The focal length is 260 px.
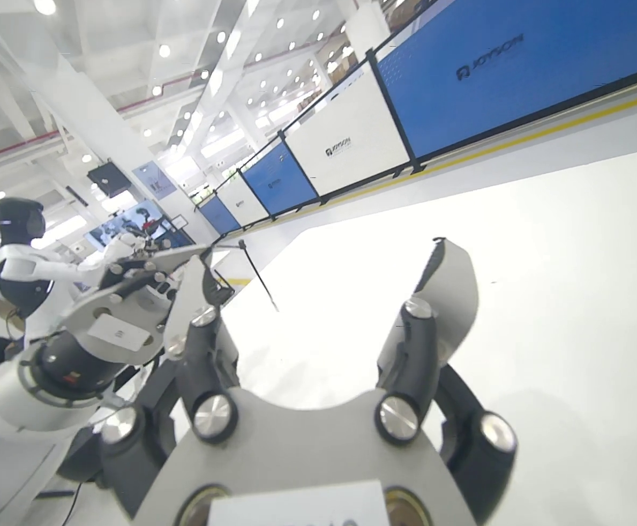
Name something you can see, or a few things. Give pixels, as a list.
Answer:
- tie (259, 280)

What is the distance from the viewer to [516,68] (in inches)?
61.25

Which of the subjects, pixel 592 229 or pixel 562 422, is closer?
pixel 562 422

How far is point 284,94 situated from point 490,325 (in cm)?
741.9

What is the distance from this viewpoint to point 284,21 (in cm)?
567.6

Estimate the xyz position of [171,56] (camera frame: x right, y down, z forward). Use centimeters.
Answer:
(-341.9, -484.3, 528.0)

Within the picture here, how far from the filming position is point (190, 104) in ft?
19.185

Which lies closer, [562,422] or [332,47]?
[562,422]

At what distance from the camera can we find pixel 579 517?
0.129 meters

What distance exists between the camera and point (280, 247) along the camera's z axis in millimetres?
2774

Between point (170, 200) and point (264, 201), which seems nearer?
point (264, 201)

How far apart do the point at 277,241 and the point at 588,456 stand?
2993mm

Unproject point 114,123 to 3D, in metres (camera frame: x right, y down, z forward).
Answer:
(-3.672, -2.536, 4.129)

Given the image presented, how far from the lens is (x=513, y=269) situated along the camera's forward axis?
25.7cm

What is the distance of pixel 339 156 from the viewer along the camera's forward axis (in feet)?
8.732

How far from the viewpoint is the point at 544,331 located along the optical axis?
0.659 feet

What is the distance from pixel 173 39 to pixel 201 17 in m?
0.793

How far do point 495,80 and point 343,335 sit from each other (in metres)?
2.256
